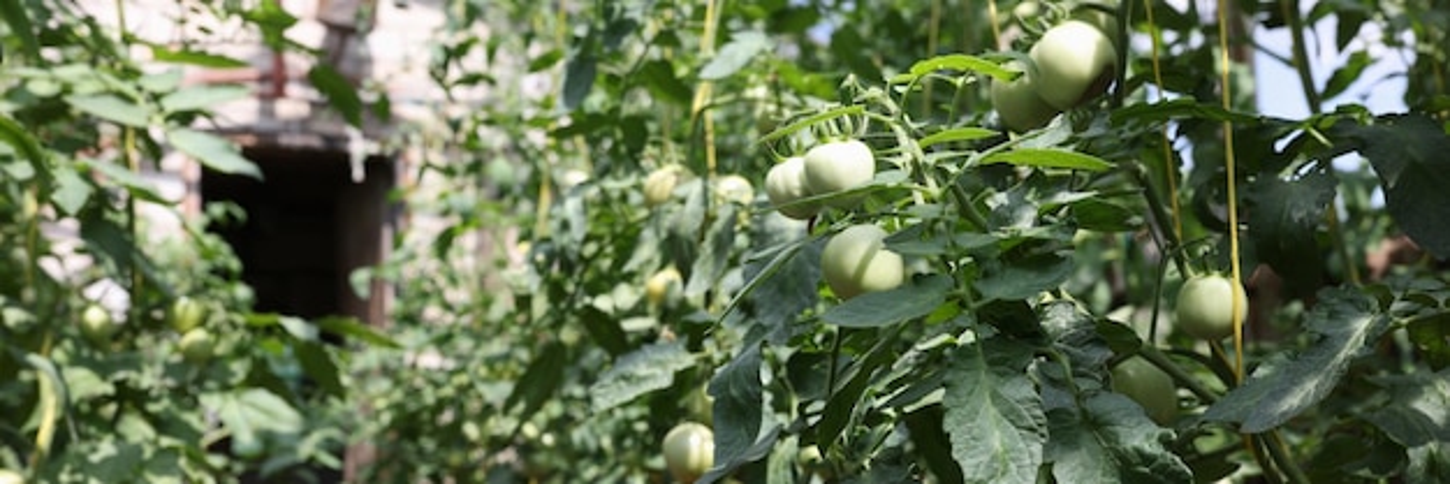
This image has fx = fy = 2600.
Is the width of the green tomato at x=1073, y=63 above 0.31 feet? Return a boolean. False
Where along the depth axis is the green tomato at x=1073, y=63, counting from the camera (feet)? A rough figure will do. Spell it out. Six feet.
